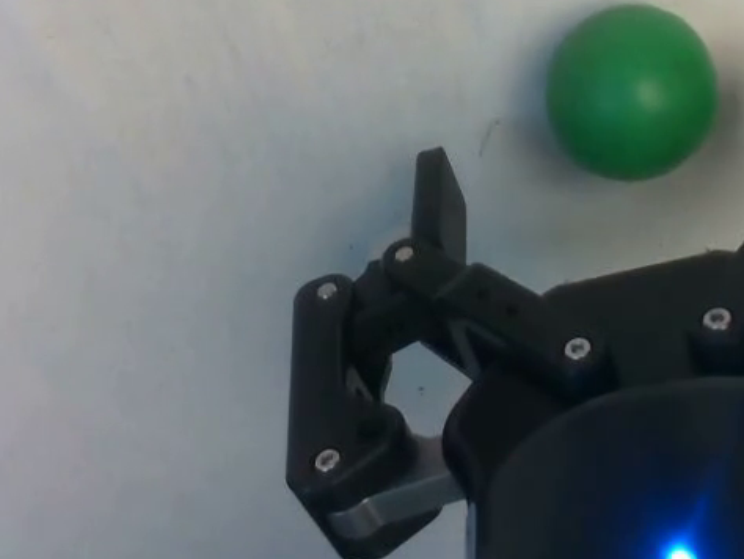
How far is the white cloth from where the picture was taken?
258 mm.
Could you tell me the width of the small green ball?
43 mm.
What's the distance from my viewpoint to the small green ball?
228 mm.
